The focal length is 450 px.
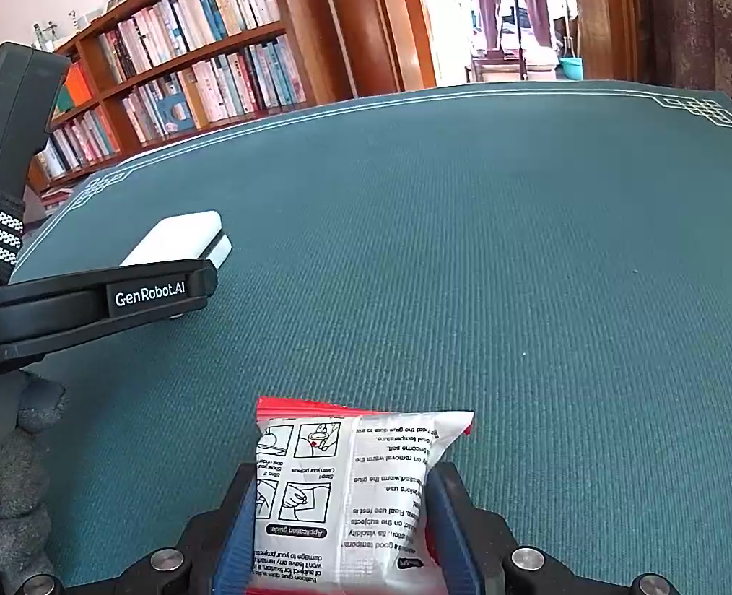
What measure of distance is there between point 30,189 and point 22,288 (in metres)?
2.352

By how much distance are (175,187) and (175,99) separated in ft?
3.793

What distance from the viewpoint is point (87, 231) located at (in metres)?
0.353

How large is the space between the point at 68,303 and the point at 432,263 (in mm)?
149

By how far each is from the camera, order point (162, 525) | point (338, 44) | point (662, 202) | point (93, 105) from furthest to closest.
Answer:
point (93, 105) → point (338, 44) → point (662, 202) → point (162, 525)

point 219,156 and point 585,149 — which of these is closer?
point 585,149

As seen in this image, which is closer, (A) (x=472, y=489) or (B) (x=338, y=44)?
(A) (x=472, y=489)

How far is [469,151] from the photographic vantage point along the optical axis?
280mm

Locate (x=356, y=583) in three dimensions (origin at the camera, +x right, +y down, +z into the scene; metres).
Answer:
(-0.001, 0.063, 0.084)

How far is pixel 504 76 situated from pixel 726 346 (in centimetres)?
309.8

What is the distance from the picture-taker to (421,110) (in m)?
0.359

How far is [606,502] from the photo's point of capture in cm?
10.5

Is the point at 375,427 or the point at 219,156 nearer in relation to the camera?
the point at 375,427

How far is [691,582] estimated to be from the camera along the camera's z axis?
0.256 ft

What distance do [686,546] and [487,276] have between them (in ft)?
0.432

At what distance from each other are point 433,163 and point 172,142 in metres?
1.357

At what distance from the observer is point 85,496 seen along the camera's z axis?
0.141m

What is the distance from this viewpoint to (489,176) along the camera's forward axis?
0.251m

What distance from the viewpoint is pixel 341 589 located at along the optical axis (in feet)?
0.275

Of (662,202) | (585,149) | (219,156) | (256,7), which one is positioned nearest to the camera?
(662,202)

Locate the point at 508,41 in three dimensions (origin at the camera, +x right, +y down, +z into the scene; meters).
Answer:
(0.897, -1.635, 2.365)

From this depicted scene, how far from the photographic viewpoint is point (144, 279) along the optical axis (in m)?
0.128

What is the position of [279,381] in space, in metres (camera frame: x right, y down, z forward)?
(-0.033, 0.032, 0.167)
